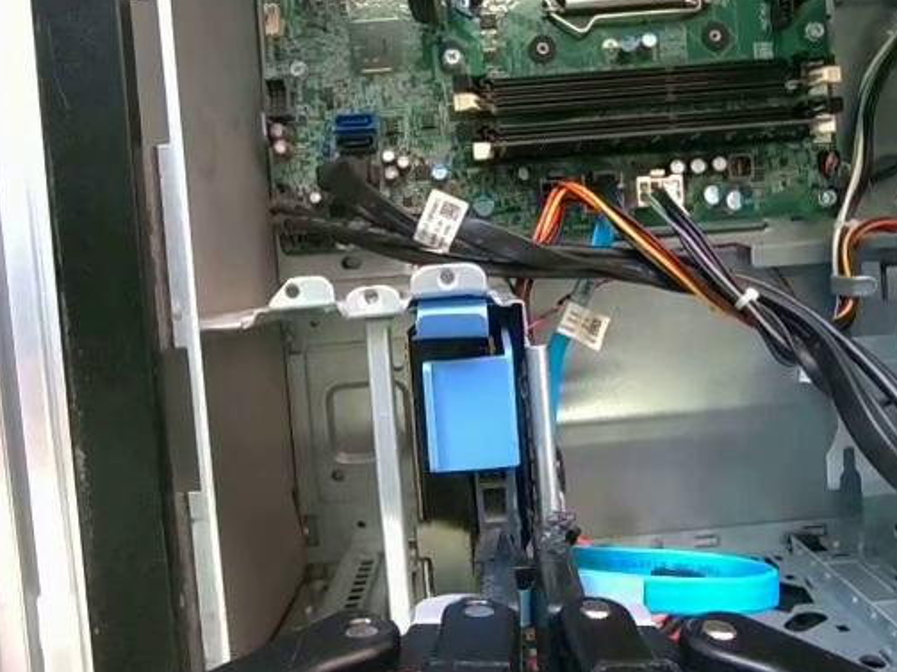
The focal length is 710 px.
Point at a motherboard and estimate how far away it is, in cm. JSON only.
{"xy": [498, 24], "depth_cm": 30.1}
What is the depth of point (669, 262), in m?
0.251
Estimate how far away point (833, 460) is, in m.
0.264
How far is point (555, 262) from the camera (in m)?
0.239
